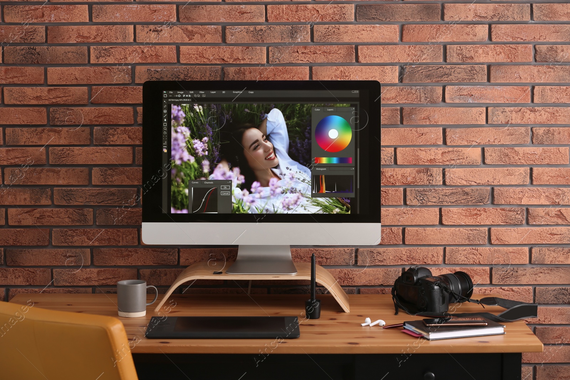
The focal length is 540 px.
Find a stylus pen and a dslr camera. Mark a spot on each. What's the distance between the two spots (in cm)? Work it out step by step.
Stylus pen: at (313, 278), depth ≈ 133.4 cm
Dslr camera: at (430, 290), depth ≈ 133.0 cm
Gap in the image plane ≈ 29.0 cm
Depth gap = 133.4 - 133.0 = 0.4 cm
Total distance = sqrt(gap in the image plane^2 + depth gap^2) = sqrt(29.0^2 + 0.4^2) = 29.0 cm
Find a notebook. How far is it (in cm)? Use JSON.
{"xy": [454, 330], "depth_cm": 120.2}
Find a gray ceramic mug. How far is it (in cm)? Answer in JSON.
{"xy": [133, 298], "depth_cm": 133.5}
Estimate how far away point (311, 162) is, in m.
1.42
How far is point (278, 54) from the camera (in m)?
1.61
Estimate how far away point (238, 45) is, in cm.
161.0
